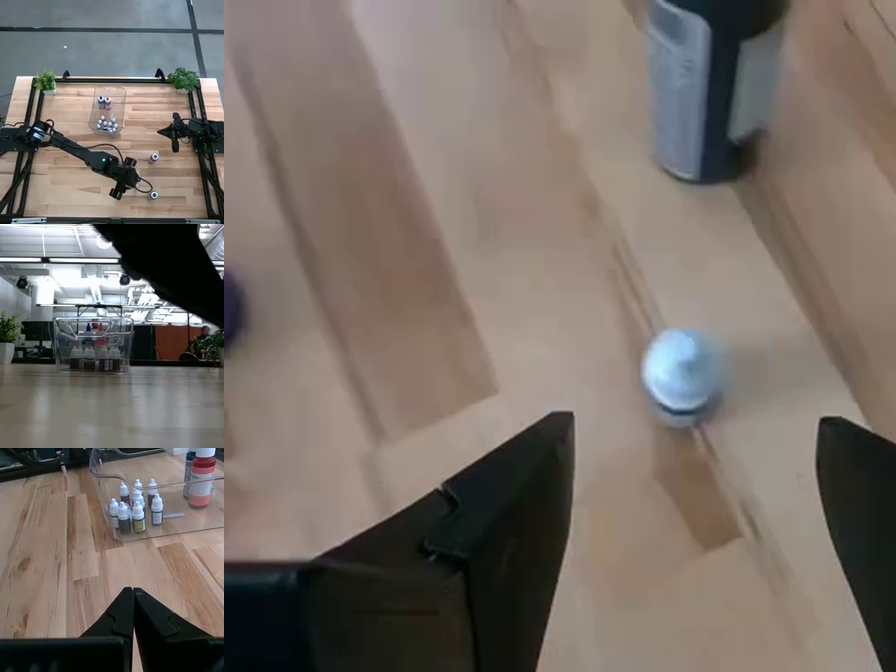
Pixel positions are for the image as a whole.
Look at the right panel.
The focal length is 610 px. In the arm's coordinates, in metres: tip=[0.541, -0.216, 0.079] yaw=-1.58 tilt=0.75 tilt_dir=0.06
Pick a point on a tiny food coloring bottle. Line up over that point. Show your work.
Tiny food coloring bottle: pixel (677, 373)
Spot straight below the gripper: (707, 494)
Error right in the picture ≈ -0.005 m
Error up in the picture ≈ 0.018 m
Picture right, in the arm's axes = (cos(yaw), sin(yaw)) = (cos(-1.58), sin(-1.58)) = (-0.009, -1.000)
Picture up, in the arm's axes = (-sin(yaw), cos(yaw)) = (1.000, -0.009)
Move = error right × picture right + error up × picture up = -0.005 × (-0.009, -1.000) + 0.018 × (1.000, -0.009) = (0.018, 0.005) m
New position = tip + move = (0.541, -0.216) + (0.018, 0.005) = (0.559, -0.211) m
Length of the move = √(0.018² + 0.005²) = 0.019 m
Already lined up (within 0.02 m)? 0.019 < 0.02, so yes
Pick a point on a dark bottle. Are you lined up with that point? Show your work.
Dark bottle: pixel (715, 84)
Spot straight below the gripper: (707, 494)
Error right in the picture ≈ 0.005 m
Error up in the picture ≈ 0.087 m
Picture right, in the arm's axes = (cos(yaw), sin(yaw)) = (cos(-1.58), sin(-1.58)) = (-0.009, -1.000)
Picture up, in the arm's axes = (-sin(yaw), cos(yaw)) = (1.000, -0.009)
Move = error right × picture right + error up × picture up = 0.005 × (-0.009, -1.000) + 0.087 × (1.000, -0.009) = (0.087, -0.006) m
New position = tip + move = (0.541, -0.216) + (0.087, -0.006) = (0.628, -0.222) m
Length of the move = √(0.087² + (-0.006)²) = 0.087 m
Lined up (within 0.02 m)? 0.087 ≥ 0.02, so no
